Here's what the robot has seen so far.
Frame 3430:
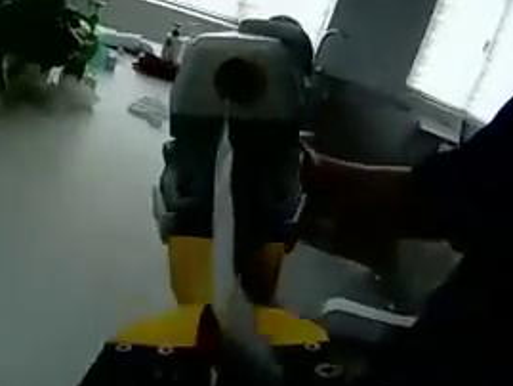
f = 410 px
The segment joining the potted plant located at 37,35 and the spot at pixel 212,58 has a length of 91.4 cm.
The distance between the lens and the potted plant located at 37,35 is 87.2 cm.
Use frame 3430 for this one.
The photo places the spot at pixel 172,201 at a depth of 21.9 cm.
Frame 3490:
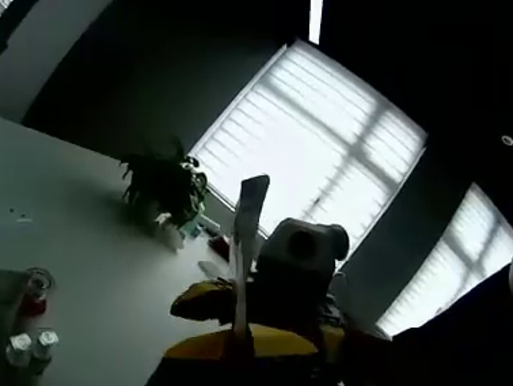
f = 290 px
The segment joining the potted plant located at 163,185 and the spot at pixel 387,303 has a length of 233.8 cm.
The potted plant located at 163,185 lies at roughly 108.4 cm from the camera.
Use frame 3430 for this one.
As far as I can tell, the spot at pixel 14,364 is 42.2 cm from the camera.
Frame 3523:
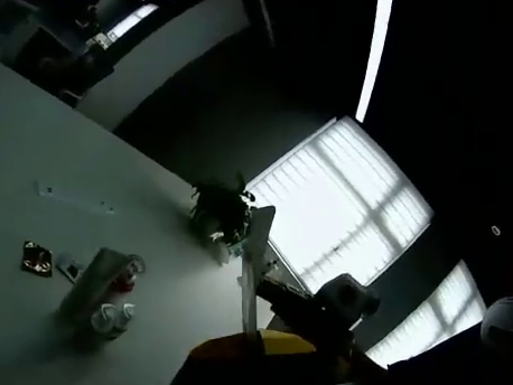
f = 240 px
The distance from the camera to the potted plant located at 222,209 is 114.3 cm.
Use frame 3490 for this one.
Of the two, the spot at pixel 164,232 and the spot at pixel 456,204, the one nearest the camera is the spot at pixel 164,232.
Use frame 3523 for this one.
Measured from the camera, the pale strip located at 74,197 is 47.5 cm away.
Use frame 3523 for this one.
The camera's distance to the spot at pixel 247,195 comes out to 129.7 cm.
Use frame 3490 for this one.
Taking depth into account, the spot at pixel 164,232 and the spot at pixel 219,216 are 146.5 cm apart.
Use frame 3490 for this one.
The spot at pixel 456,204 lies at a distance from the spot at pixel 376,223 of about 94.1 cm.
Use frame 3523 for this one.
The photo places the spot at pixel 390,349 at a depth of 196.5 cm.
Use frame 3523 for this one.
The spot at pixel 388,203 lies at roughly 247.2 cm from the camera.
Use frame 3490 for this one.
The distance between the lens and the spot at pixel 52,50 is 202.5 cm.
